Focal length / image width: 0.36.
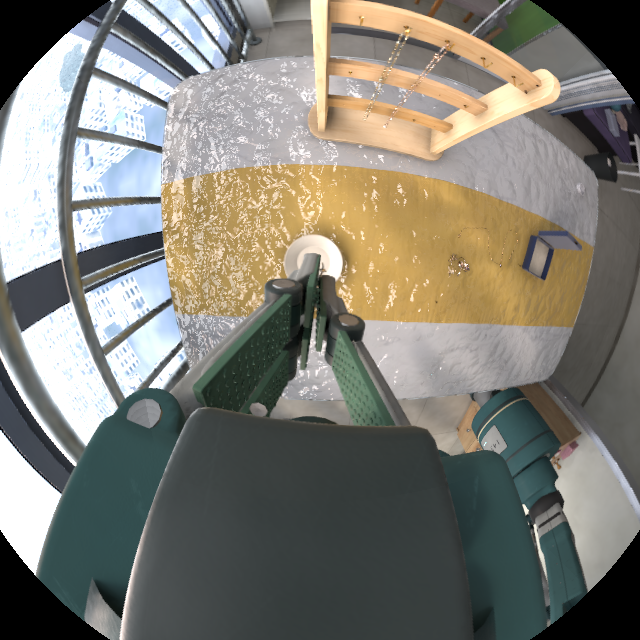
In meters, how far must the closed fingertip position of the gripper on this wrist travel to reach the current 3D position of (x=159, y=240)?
0.679

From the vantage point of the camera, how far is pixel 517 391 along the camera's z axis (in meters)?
0.683

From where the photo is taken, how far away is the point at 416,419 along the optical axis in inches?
66.65

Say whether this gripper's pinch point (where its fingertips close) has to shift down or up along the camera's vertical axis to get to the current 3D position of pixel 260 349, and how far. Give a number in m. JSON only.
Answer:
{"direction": "down", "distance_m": 0.027}

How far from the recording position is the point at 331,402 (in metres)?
1.594

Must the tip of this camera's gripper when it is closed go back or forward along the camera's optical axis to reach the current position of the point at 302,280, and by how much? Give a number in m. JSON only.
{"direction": "back", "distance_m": 0.046}

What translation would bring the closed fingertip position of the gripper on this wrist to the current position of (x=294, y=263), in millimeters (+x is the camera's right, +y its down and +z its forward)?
(-45, -91, 249)

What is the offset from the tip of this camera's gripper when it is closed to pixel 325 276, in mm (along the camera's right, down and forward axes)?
(7, -18, 4)

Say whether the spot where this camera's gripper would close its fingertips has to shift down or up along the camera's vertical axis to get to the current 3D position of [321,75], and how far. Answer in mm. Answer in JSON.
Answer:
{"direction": "up", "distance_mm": 249}

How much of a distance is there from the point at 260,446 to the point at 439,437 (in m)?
2.432

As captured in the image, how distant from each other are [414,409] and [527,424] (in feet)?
3.786

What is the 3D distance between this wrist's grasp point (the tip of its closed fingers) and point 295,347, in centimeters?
5.6

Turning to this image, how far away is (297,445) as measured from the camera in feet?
0.071

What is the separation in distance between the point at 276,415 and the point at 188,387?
1.791 metres

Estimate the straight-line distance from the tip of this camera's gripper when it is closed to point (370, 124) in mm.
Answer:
375

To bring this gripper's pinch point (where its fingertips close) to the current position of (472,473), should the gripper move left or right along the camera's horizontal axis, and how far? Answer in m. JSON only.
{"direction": "right", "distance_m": 0.037}

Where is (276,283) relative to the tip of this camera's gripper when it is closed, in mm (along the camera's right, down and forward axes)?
(-19, -3, -61)

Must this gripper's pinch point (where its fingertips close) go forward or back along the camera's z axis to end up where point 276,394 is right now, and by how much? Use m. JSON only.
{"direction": "back", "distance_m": 0.056}

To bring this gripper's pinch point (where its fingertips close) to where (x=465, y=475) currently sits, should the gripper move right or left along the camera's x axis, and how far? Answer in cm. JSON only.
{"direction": "right", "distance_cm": 3.4}

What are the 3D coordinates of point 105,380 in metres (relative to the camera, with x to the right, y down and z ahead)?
(-0.415, 0.117, 0.298)
